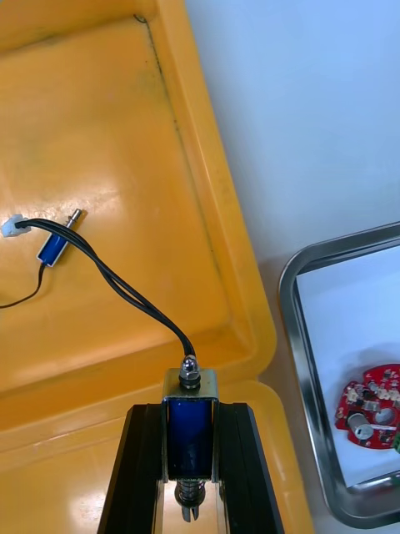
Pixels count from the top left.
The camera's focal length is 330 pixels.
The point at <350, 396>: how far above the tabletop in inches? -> 0.6 inches
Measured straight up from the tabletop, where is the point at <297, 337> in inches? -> 1.1 inches
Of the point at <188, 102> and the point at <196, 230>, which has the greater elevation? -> the point at <188, 102>
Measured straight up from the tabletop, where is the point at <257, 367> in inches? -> 2.6 inches
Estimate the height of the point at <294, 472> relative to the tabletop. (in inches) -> 2.6 inches
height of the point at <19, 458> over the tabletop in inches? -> 2.5 inches
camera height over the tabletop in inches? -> 11.1 inches
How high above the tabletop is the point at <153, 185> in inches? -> 0.0 inches
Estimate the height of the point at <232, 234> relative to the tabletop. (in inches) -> 2.6 inches
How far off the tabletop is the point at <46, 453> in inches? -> 2.5 inches
